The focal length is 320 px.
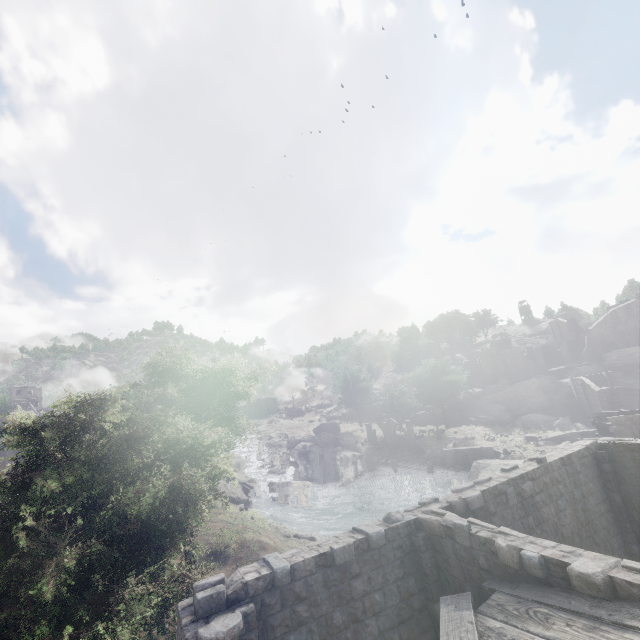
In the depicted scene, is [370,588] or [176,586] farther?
[176,586]

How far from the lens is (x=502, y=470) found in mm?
11352

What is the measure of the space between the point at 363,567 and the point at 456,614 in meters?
2.24

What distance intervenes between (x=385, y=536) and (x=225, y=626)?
13.5ft

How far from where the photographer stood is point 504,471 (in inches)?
445

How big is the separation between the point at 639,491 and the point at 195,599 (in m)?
15.5

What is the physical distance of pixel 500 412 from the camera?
199 ft

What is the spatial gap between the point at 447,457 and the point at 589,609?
4098 cm

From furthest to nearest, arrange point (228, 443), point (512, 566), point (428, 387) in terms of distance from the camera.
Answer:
1. point (428, 387)
2. point (228, 443)
3. point (512, 566)

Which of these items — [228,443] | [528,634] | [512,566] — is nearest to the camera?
[528,634]

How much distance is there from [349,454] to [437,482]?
49.4 ft

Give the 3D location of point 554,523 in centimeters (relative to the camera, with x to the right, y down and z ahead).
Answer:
(787, 683, 1073)

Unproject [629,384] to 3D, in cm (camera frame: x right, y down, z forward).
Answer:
(5081, 1059, 5253)

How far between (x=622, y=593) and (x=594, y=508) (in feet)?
30.2

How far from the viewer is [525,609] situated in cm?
567

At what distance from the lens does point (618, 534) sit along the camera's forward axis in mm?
12117

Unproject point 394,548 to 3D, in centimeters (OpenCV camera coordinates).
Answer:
(190, 582, 815)

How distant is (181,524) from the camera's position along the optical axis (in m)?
11.3

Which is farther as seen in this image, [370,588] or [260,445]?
[260,445]

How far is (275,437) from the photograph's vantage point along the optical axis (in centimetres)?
7000

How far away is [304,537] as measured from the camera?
2680 cm

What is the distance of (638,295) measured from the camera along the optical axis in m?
61.4

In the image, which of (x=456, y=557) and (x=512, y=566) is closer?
(x=512, y=566)
